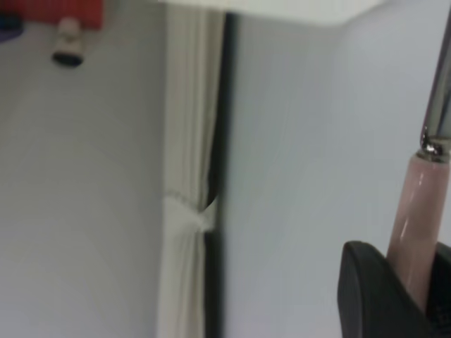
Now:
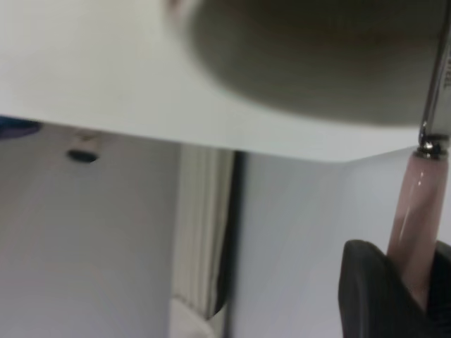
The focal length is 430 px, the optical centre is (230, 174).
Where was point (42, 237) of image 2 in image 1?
[33, 141]
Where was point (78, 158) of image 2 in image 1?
[64, 62]
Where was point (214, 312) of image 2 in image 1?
[206, 204]
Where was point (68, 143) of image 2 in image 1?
[52, 44]
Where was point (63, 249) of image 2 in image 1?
[55, 153]
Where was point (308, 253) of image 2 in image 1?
[298, 133]
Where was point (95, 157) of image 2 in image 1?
[80, 59]
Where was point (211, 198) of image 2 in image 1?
[201, 97]
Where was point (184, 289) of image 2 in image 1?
[177, 187]
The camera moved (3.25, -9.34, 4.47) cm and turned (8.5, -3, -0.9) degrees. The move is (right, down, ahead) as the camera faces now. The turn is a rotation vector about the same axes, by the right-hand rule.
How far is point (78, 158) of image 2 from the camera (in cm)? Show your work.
Same point in image 1: (64, 62)
Lens distortion: small
With the camera's turn undone = (64, 62) rotated by (-8.5, 3, 0.9) degrees = (95, 127)
Parallax in y = 127 − 158 = -31 px
Pixels from centre = 127 − 174 = -47 px
Depth = (focal length × move down − pixels from centre × move ahead) ÷ parallax = (430 × (-9.34) − (-47) × 4.47) ÷ (-31) = (-4016.2 − (-210.09)) ÷ (-31) = -3806.11 ÷ (-31) = 122.8 cm
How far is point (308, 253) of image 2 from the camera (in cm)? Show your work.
Same point in image 1: (298, 133)
Lens distortion: small
With the camera's turn undone = (298, 133) rotated by (-8.5, 3, 0.9) degrees = (321, 198)
Parallax in y = 198 − 253 = -55 px
Pixels from centre = 198 − 174 = 24 px
Depth = (focal length × move down − pixels from centre × move ahead) ÷ parallax = (430 × (-9.34) − 24 × 4.47) ÷ (-55) = (-4016.2 − 107.28) ÷ (-55) = -4123.48 ÷ (-55) = 75.0 cm
